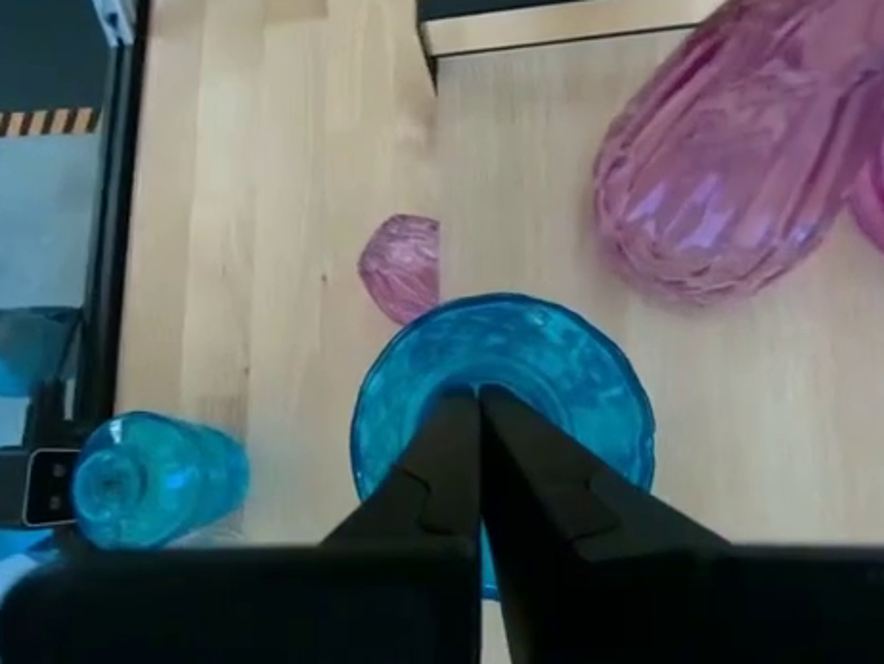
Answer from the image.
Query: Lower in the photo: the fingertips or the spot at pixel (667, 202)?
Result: the fingertips
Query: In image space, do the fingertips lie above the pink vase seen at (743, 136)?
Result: no
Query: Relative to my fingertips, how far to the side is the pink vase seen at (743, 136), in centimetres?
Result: 6.6 to the right
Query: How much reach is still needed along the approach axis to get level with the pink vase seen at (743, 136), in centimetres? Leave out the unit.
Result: 5.1
